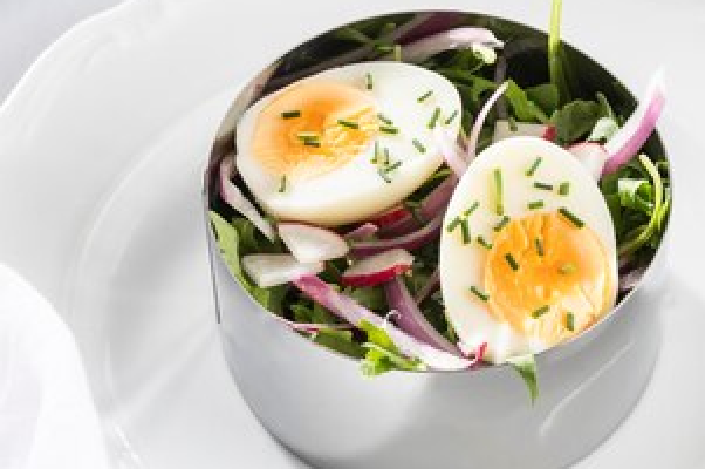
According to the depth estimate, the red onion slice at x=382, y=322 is 55cm from the camera.
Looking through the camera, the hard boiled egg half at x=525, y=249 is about 55cm away.
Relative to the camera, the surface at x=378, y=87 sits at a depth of 59cm.
